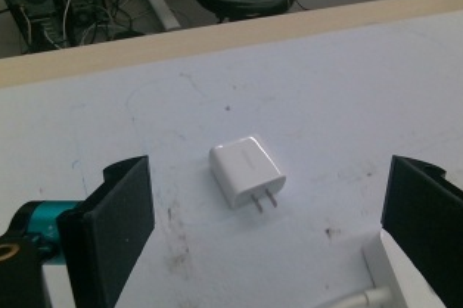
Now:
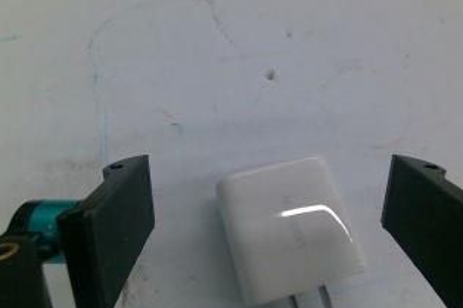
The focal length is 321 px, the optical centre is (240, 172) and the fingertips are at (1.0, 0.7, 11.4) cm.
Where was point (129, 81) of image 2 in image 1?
[151, 119]
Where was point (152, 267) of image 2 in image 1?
[181, 201]
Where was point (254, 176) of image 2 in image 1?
[227, 146]
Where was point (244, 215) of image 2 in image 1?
[225, 162]
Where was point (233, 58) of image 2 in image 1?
[206, 102]
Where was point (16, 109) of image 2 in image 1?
[93, 139]
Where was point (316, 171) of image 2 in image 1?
[255, 142]
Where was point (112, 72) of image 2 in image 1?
[142, 116]
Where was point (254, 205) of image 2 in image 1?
[229, 157]
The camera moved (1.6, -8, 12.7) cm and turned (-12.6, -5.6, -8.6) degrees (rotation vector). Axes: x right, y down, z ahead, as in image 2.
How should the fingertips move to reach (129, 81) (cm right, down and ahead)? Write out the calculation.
In image 1: (151, 119)
Lens distortion: small
Without the rotation = (151, 119) rotated by (12.6, 5.6, 8.6) degrees = (194, 33)
Parallax in x = 194 - 129 = 65 px
Pixels from centre = 194 - 240 = -46 px
Depth = (focal length * move right - pixels from centre * move ahead) / parallax = (321 * 1.6 - (-46) * 12.7) / 65 = (513.6 - (-584.2)) / 65 = 1097.8 / 65 = 16.9 cm
Right of the camera = (x - centre x) * depth / focal length = (129 - 240) * 16.9 / 321 = -5.8 cm
Down from the camera = (y - centre y) * depth / focal length = (81 - 172) * 16.9 / 321 = -4.8 cm
From the fingertips = (right, down, depth) - fingertips = (-5.8, -4.8, 16.9) - (1.0, 0.7, 11.4) = (-6.8, -5.5, 5.5) cm
Between the fingers? no
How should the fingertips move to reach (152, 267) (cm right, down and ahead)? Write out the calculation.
In image 1: (181, 201)
Lens distortion: small
Without the rotation = (181, 201) rotated by (12.6, 5.6, 8.6) degrees = (214, 124)
Parallax in y = 124 - 267 = -143 px
Pixels from centre = 124 - 172 = -48 px
Depth = (focal length * move down - pixels from centre * move ahead) / parallax = (321 * (-8) - (-48) * 12.7) / (-143) = (-2568 - (-609.6)) / (-143) = -1958.4 / (-143) = 13.7 cm
Right of the camera = (x - centre x) * depth / focal length = (152 - 240) * 13.7 / 321 = -3.8 cm
Down from the camera = (y - centre y) * depth / focal length = (267 - 172) * 13.7 / 321 = 4.1 cm
From the fingertips = (right, down, depth) - fingertips = (-3.8, 4.1, 13.7) - (1.0, 0.7, 11.4) = (-4.8, 3.4, 2.3) cm
Between the fingers? no
